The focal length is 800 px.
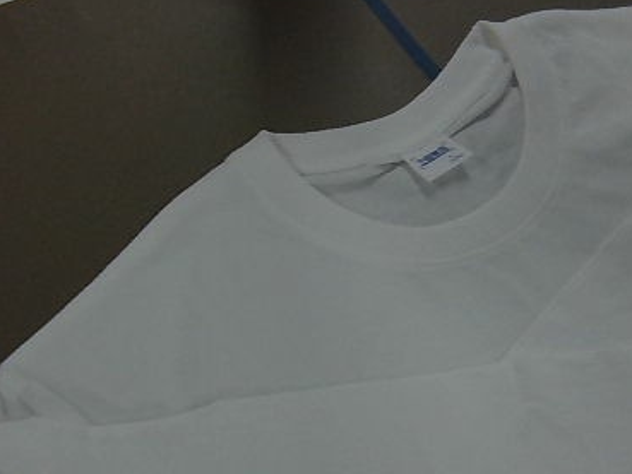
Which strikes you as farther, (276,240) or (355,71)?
(355,71)

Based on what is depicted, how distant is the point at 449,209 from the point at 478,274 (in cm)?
4.0

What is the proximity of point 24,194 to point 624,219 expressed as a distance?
1.010ft

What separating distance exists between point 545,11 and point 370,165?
159 mm

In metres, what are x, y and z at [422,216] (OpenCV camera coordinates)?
(0.054, -0.010, 0.411)

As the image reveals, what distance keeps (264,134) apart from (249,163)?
2.1cm

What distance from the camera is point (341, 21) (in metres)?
0.478

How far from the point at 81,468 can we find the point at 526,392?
0.200 m

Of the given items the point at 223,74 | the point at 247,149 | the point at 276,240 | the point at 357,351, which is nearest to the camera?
the point at 357,351

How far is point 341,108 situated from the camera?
1.458 feet

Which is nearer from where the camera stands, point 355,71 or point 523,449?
point 523,449

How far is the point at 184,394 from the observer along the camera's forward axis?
353mm

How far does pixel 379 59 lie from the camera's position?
46.5 centimetres

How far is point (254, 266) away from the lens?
38.9 centimetres

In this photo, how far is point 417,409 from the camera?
356mm

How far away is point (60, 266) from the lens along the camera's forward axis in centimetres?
38.5

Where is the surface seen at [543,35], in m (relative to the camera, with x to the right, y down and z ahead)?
(0.134, -0.119, 0.477)

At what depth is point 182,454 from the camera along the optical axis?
0.339 m

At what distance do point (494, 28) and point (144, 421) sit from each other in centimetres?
29.8

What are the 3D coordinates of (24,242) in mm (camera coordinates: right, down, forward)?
(-143, 3, 390)

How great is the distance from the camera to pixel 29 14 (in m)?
0.467

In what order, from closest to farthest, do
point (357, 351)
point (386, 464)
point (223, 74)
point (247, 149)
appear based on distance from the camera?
1. point (386, 464)
2. point (357, 351)
3. point (247, 149)
4. point (223, 74)
